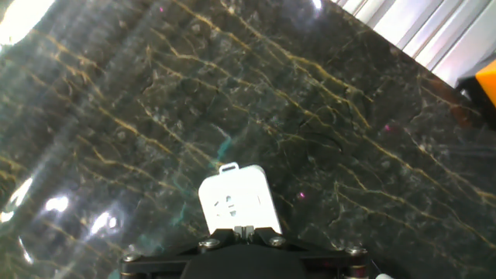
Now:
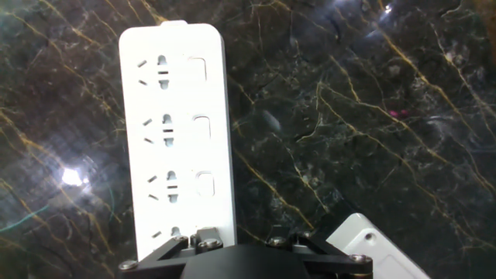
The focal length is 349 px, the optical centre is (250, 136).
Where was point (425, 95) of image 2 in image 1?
[412, 177]
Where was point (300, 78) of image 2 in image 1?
[321, 182]
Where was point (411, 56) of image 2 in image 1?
[396, 153]
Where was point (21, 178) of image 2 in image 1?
out of view
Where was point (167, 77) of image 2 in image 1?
[234, 209]
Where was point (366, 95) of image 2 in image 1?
[370, 185]
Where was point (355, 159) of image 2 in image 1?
[372, 229]
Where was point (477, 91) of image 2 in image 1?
[447, 166]
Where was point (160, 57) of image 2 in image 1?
[227, 196]
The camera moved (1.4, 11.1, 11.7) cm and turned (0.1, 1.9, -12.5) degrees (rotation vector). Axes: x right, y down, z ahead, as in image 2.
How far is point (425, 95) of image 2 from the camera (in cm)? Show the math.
Match in image 1: (412, 177)
Lens distortion: small
Corrected for the turn = (412, 177) rotated by (-0.1, -1.9, 12.5) degrees = (386, 209)
Parallax in y = 209 - 95 = 114 px
Pixels from centre = 209 - 136 = 73 px
Depth = (focal length * move down - pixels from centre * move ahead) / parallax = (349 * 11.1 - 73 * 11.7) / 114 = (3873.9 - 854.1) / 114 = 3019.8 / 114 = 26.5 cm
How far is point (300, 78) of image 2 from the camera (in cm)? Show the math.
Match in image 1: (321, 182)
Lens distortion: small
Corrected for the turn = (321, 182) rotated by (-0.1, -1.9, 12.5) degrees = (298, 195)
Parallax in y = 195 - 78 = 117 px
Pixels from centre = 195 - 136 = 59 px
Depth = (focal length * move down - pixels from centre * move ahead) / parallax = (349 * 11.1 - 59 * 11.7) / 117 = (3873.9 - 690.3) / 117 = 3183.6 / 117 = 27.2 cm
